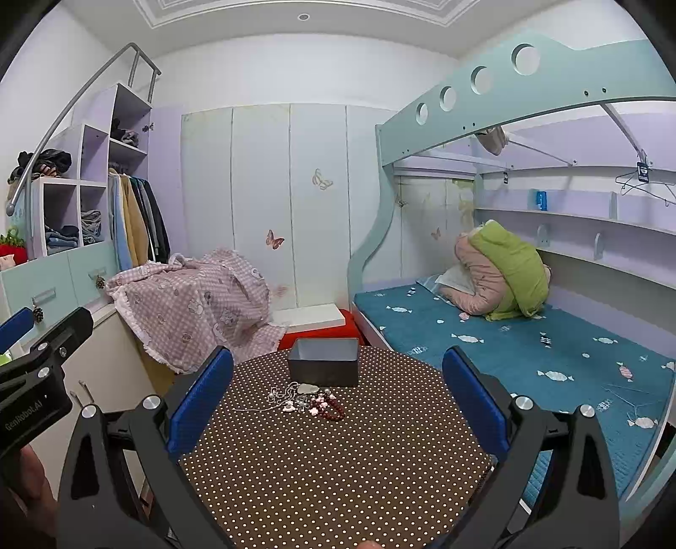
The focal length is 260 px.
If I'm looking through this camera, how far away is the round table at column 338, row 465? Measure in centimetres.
It's roughly 31 centimetres from the lens.
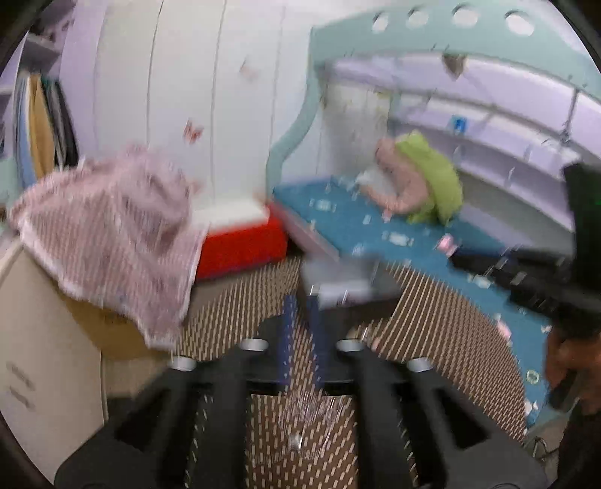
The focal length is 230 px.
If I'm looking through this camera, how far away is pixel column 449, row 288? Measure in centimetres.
It's roughly 41 centimetres from the lens.
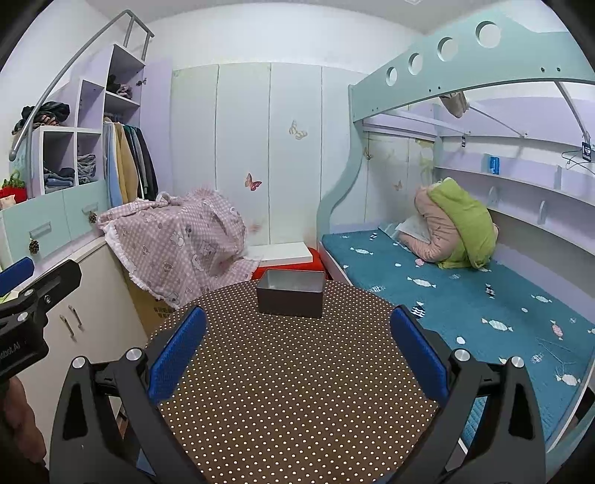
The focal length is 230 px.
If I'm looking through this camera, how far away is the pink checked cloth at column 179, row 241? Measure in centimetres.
It's roughly 93 centimetres from the lens.
